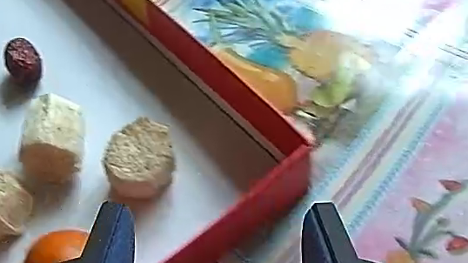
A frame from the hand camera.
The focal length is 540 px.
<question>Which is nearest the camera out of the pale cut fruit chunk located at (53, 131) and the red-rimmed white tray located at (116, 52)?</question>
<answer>the pale cut fruit chunk</answer>
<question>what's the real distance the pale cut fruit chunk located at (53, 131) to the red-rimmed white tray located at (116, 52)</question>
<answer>~7.3 cm</answer>
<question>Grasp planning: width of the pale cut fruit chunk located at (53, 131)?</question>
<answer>~2.5 cm</answer>
